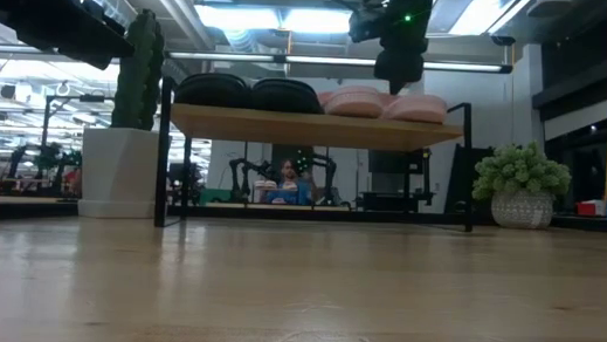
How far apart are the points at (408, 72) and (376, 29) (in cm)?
8.8
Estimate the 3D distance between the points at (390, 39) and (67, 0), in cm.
38.3
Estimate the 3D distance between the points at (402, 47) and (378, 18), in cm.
5.3
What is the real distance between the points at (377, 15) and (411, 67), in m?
0.103
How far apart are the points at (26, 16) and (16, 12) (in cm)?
2.0
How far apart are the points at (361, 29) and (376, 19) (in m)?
0.027
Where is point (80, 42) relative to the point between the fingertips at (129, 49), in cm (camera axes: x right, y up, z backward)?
-3.6, 0.2, 1.3
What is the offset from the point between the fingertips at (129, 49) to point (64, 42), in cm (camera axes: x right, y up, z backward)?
-4.7, 0.1, 1.6
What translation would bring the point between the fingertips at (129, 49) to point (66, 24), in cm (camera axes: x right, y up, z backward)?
-4.9, 1.9, 1.2
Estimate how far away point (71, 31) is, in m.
0.331
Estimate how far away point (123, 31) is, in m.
0.434
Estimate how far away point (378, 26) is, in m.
0.536
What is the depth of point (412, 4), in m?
0.502
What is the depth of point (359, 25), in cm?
52.5
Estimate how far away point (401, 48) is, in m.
0.539
